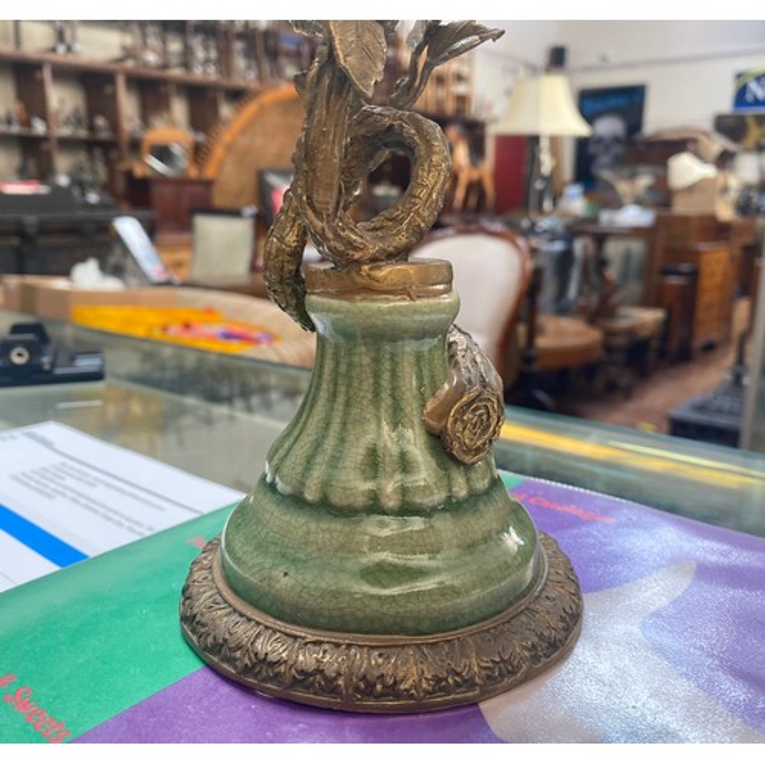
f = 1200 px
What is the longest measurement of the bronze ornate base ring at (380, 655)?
about 14.2 centimeters
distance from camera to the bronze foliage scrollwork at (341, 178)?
about 45.4 centimeters
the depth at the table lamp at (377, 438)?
about 45.7 centimeters
